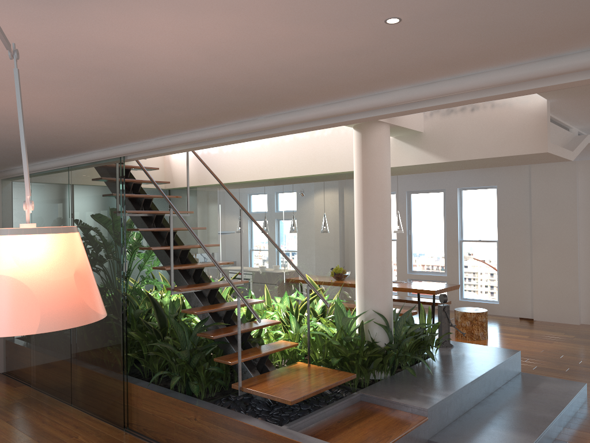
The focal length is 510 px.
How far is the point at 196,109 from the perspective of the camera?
2.85 m

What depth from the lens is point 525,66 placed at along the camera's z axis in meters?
2.08

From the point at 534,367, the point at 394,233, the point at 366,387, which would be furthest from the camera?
the point at 394,233

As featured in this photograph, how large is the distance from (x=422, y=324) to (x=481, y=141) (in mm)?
1735

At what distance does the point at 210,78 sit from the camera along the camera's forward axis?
2.24 metres

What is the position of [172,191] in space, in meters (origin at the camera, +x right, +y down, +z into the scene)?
(-1.89, -0.46, 7.90)

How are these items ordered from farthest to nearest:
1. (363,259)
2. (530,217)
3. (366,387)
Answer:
(530,217), (363,259), (366,387)

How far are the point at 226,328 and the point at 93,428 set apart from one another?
4.73ft

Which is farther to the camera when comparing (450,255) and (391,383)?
(450,255)

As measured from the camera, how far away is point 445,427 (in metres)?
3.86

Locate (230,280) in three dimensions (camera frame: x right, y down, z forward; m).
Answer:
(-0.47, 0.43, 3.74)

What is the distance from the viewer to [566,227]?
836cm

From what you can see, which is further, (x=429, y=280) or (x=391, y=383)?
(x=429, y=280)

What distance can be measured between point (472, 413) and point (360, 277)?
141 centimetres

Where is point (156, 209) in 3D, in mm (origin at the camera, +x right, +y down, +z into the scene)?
(-1415, -126, 5216)

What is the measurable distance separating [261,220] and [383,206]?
2.50 metres

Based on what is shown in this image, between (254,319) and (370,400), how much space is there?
4.04ft

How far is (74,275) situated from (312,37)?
3.65ft

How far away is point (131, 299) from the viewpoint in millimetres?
5279

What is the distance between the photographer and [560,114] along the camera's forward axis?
488 centimetres

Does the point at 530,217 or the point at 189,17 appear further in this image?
the point at 530,217

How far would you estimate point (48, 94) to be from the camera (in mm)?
2482

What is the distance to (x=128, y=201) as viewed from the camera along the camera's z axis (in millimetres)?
5108
